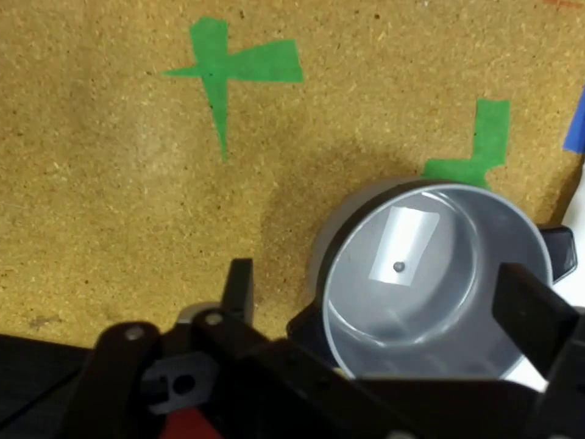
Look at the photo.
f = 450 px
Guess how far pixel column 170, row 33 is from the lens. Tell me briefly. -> Pixel column 170, row 33 has a depth from the camera of 23.2 centimetres.
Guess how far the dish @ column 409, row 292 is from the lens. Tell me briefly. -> The dish @ column 409, row 292 has a depth from the camera of 28.6 centimetres.
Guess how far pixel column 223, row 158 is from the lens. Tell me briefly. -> Pixel column 223, row 158 has a depth from the camera of 25.1 centimetres.
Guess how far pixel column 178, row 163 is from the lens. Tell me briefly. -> Pixel column 178, row 163 has a depth from the camera of 24.9 centimetres.
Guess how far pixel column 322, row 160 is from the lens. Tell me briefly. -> Pixel column 322, row 160 has a depth from the camera of 25.9 centimetres.
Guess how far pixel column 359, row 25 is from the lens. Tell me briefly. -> Pixel column 359, row 25 has a depth from the camera of 24.3 centimetres.
